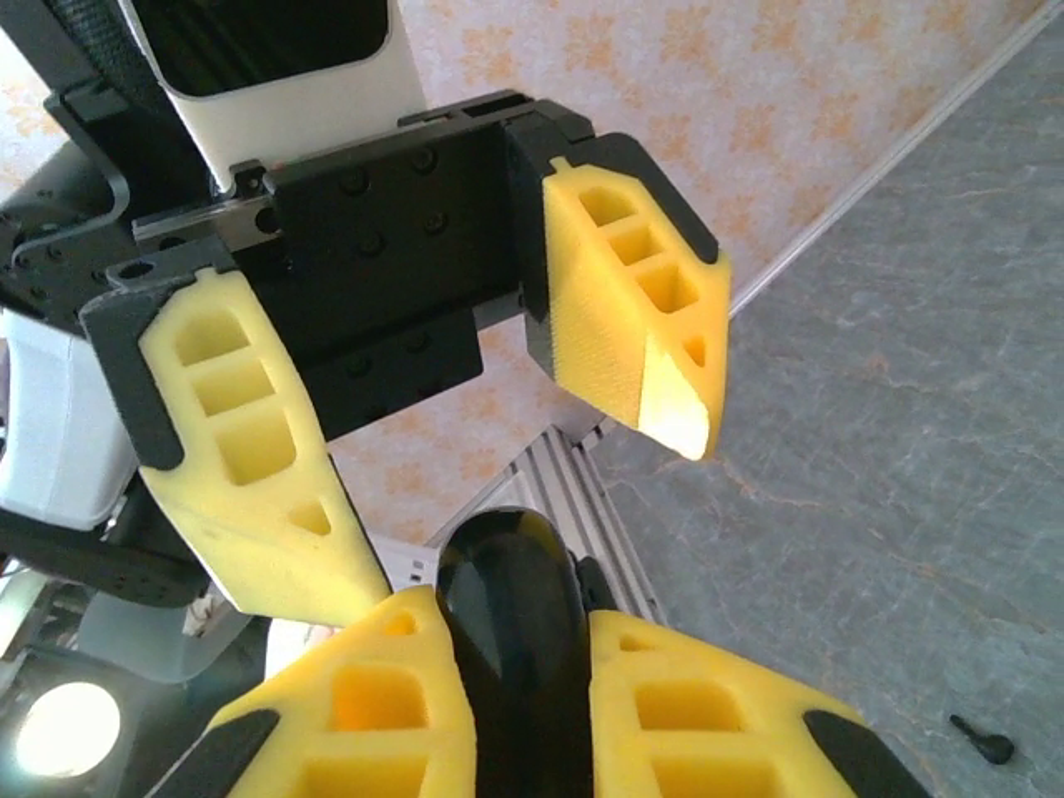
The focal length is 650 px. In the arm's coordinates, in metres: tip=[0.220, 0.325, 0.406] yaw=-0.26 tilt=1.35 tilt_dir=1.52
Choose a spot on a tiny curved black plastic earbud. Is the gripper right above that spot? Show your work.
Tiny curved black plastic earbud: pixel (995, 748)
Spot straight below the gripper: (541, 638)
Offset right in the image ≈ -0.018 m (measured parallel to the ground, though from here the point appears right of the landing spot)
Offset up in the image ≈ 0.079 m (measured parallel to the ground, though from here the point appears below the landing spot)
Image right, in the arm's axes = (cos(yaw), sin(yaw)) = (cos(-0.26), sin(-0.26)) = (0.966, -0.257)
Image up, in the arm's axes = (-sin(yaw), cos(yaw)) = (0.257, 0.966)
Move = offset right × image right + offset up × image up = -0.018 × (0.966, -0.257) + 0.079 × (0.257, 0.966) = (0.003, 0.081) m
New position = tip + move = (0.220, 0.325) + (0.003, 0.081) = (0.223, 0.406) m
Length of the move = √(0.003² + 0.081²) = 0.081 m
Lined up (within 0.02 m)? 0.081 ≥ 0.02, so no
